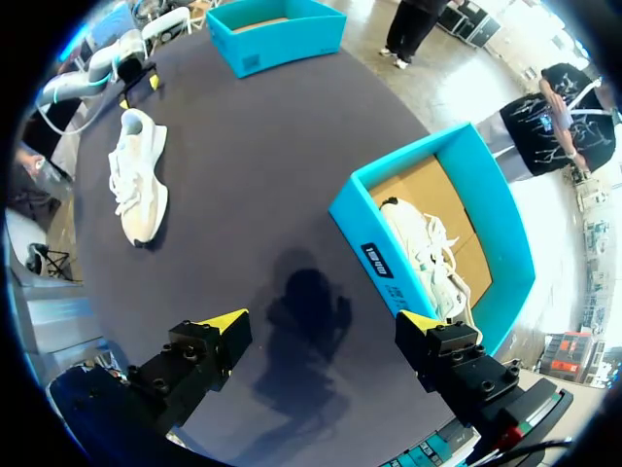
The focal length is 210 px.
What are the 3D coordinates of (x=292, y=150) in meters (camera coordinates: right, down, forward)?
(-0.061, -0.166, 0.353)

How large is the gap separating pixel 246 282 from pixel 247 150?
0.789ft

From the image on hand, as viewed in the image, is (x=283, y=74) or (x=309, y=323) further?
(x=283, y=74)

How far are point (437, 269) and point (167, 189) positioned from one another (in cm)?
49.4

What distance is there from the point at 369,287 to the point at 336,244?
0.311 feet

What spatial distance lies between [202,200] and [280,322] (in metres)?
0.25

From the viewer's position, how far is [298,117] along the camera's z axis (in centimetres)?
36.4

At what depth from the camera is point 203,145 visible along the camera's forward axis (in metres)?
0.33

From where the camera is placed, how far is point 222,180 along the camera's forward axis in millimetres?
327

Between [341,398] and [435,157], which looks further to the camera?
[435,157]

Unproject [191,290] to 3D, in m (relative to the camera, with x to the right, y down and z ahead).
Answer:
(-0.233, 0.089, 0.296)

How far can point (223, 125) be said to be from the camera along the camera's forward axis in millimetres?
339

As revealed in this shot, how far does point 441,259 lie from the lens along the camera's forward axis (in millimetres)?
268

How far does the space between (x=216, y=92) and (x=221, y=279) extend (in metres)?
0.43

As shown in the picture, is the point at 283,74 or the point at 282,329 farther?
the point at 283,74

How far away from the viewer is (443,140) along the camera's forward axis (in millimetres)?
284

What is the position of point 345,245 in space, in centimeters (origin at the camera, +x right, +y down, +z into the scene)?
(3.5, 1.1, 34.6)

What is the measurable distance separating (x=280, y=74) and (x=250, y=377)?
66.0 centimetres

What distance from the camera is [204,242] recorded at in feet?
1.02

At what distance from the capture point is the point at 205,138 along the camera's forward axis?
0.33 metres

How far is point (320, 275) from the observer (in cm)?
33.4
